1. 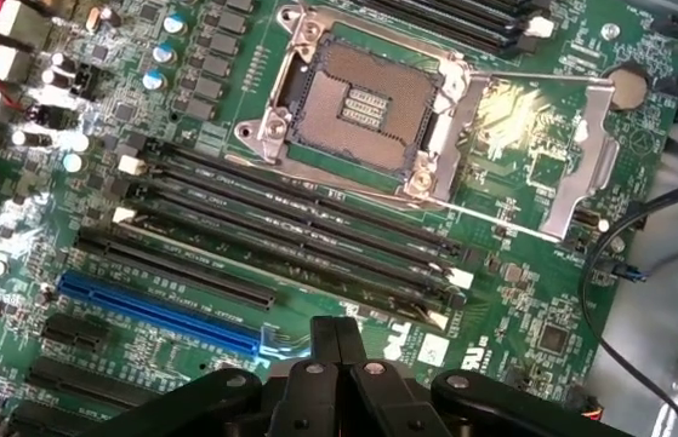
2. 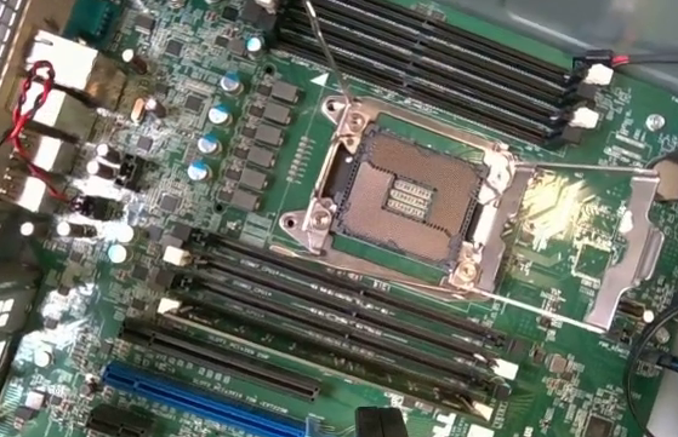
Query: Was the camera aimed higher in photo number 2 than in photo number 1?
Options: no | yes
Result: yes
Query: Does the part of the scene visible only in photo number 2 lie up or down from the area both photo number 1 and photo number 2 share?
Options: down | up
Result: up
